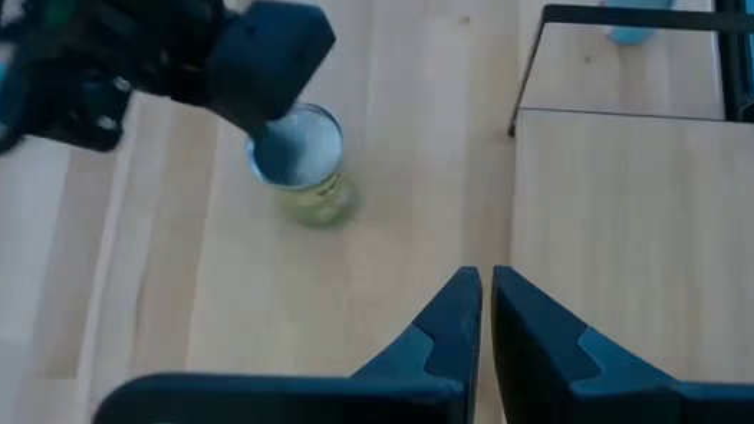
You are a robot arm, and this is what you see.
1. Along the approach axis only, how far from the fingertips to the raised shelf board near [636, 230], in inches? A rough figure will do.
9
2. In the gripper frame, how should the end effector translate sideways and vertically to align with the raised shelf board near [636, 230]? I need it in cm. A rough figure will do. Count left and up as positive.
-14, -9
